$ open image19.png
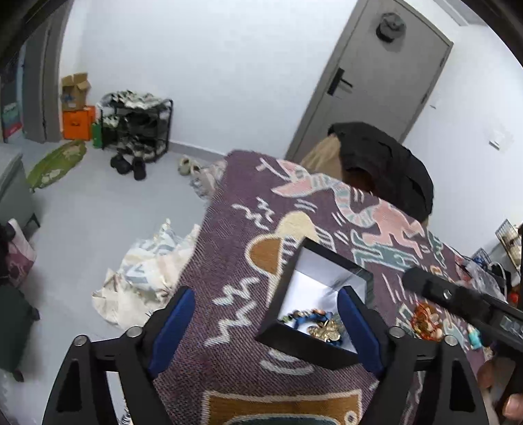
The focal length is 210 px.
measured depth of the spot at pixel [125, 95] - 1230mm
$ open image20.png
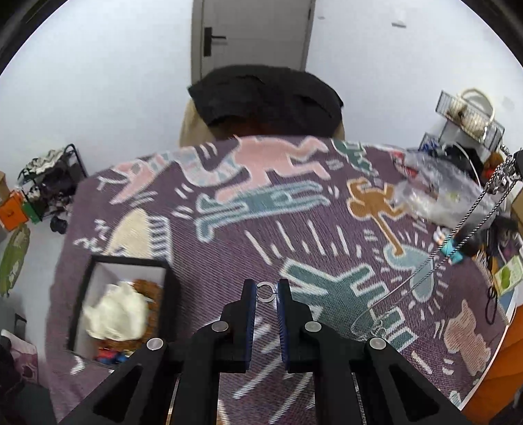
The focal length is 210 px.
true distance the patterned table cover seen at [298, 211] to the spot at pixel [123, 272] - 264mm
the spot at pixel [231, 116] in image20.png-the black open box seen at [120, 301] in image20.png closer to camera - The black open box seen at [120, 301] in image20.png
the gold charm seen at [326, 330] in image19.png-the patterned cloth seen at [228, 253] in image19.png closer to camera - The gold charm
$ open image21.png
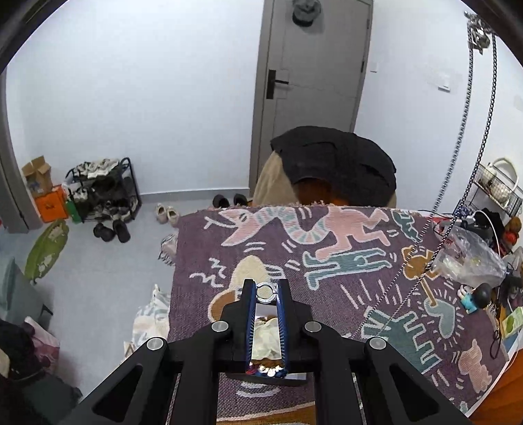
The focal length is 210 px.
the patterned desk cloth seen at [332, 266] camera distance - 413mm
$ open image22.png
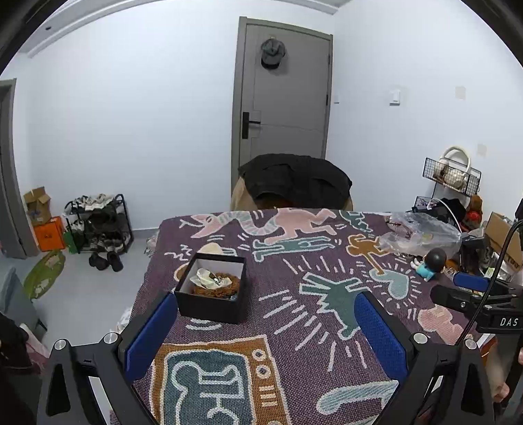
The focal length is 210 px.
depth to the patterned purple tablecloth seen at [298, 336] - 298mm
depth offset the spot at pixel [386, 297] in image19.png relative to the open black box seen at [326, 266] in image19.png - 38mm
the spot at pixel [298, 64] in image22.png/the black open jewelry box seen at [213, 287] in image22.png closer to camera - The black open jewelry box seen at [213, 287] in image22.png
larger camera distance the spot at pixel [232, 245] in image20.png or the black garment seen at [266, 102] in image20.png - The black garment seen at [266, 102] in image20.png
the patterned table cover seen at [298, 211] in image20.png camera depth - 332mm
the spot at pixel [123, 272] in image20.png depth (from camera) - 202mm
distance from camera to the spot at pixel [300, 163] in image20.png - 438mm
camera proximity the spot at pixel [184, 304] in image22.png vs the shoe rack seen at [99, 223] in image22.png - The spot at pixel [184, 304] in image22.png
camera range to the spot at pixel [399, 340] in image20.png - 187mm
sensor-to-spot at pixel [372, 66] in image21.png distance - 1236mm
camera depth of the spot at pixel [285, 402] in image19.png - 141mm
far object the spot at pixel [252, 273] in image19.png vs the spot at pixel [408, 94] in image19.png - The spot at pixel [408, 94] in image19.png
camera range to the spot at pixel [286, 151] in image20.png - 433mm
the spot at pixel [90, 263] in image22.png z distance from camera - 1382mm
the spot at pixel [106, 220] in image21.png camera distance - 1497mm
